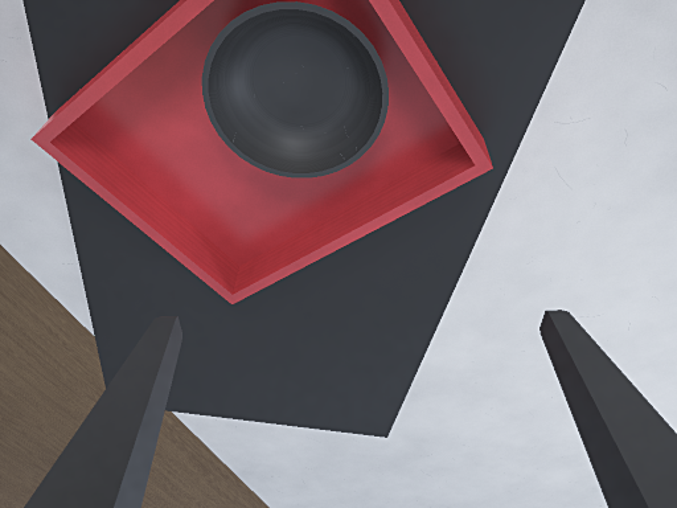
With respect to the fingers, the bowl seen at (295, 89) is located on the left.
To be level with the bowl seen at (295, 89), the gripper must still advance 17 cm.
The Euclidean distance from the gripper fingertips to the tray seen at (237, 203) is 21 cm.
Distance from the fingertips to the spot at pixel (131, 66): 18 cm.
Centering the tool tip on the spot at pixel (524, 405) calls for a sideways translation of 16 cm to the right.
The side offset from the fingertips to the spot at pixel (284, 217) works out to 3 cm to the left.
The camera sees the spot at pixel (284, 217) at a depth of 33 cm.
